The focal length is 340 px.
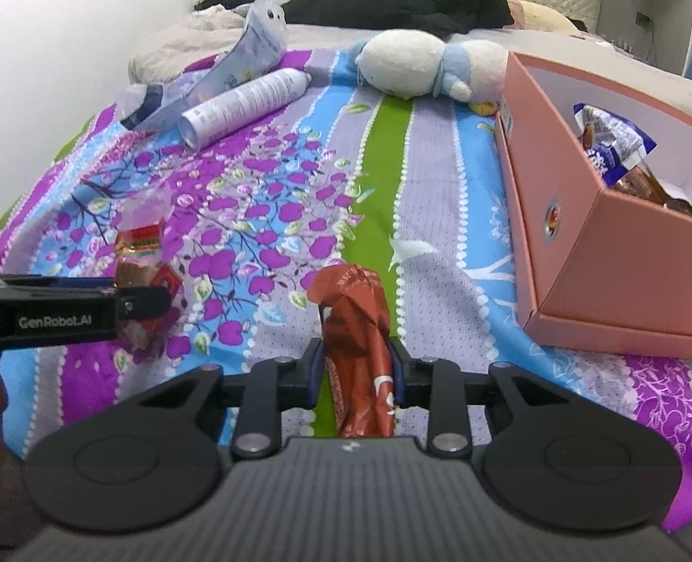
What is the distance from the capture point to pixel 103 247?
0.276 m

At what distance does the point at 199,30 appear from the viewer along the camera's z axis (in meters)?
0.640

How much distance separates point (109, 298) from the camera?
4.60 inches

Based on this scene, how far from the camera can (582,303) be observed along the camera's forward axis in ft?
0.507

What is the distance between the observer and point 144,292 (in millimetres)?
159

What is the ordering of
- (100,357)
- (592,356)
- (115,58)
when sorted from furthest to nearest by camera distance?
(115,58)
(100,357)
(592,356)

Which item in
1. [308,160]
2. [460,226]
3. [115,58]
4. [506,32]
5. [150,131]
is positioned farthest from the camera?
[115,58]

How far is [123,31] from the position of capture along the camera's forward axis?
0.882m

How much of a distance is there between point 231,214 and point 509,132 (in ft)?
0.942

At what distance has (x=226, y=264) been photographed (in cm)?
24.6

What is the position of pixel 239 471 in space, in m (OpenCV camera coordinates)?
(-0.018, 0.033, 0.049)

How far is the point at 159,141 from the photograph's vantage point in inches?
15.40

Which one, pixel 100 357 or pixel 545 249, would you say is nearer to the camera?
pixel 545 249

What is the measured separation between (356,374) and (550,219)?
14.6cm

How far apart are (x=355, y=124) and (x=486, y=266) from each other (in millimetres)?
257

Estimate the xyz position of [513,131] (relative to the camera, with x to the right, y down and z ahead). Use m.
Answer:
(0.164, -0.144, 0.276)

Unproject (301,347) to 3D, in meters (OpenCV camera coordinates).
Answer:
(-0.026, 0.040, 0.198)

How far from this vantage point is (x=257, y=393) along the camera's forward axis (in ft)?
0.252

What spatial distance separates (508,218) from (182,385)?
0.276m

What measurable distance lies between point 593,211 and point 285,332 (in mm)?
182

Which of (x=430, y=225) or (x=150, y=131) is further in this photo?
(x=150, y=131)

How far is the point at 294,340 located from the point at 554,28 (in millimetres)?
1258

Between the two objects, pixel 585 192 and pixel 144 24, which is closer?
pixel 585 192
